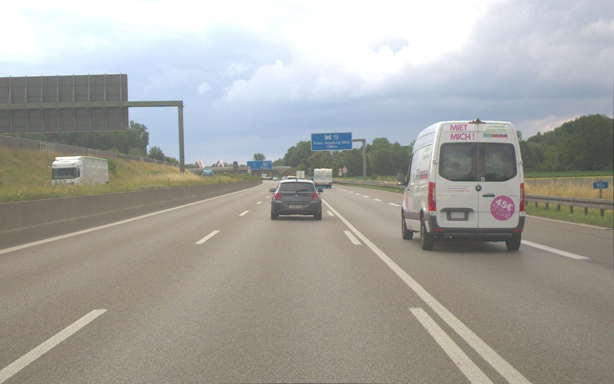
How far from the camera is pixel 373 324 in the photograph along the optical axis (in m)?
11.2

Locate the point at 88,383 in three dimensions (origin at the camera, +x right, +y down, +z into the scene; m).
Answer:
(-1.58, 1.41, 7.99)

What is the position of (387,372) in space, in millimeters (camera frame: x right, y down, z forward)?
(637, 1419, 8476)

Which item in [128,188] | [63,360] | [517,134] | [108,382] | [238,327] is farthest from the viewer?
[128,188]

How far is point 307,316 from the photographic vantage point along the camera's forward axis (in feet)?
39.0

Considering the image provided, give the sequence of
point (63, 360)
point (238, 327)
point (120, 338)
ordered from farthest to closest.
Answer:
point (238, 327), point (120, 338), point (63, 360)

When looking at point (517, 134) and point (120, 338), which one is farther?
point (517, 134)

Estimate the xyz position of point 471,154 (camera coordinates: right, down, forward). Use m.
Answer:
(3.13, -0.63, 20.55)

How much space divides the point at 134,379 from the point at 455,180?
13.2 meters

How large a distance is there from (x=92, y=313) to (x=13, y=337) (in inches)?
77.4

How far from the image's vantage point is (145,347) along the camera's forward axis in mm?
9716

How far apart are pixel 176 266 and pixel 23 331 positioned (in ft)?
24.8

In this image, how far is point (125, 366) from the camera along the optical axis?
28.7ft

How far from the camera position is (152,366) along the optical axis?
873 centimetres

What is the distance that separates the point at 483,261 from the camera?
19364 mm

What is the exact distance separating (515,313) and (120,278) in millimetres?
6432

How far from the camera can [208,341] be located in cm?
999

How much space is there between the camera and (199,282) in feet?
51.1

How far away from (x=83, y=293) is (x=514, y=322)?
18.9 feet

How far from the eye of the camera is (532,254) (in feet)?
69.3

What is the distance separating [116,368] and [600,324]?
5.19 metres

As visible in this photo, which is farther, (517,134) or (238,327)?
(517,134)

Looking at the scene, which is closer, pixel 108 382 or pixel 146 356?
pixel 108 382
